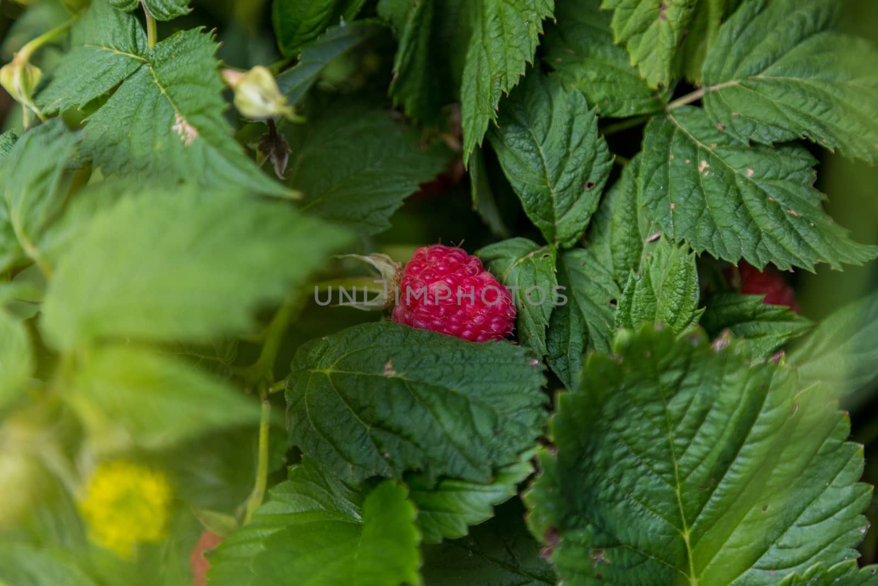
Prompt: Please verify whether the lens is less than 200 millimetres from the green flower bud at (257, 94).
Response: Yes

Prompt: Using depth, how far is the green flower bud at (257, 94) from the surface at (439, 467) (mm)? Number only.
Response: 73

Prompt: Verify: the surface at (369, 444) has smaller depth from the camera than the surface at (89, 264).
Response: No

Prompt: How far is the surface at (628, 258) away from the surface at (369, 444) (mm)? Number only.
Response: 72

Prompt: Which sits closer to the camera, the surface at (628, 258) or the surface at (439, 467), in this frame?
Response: surface at (439, 467)

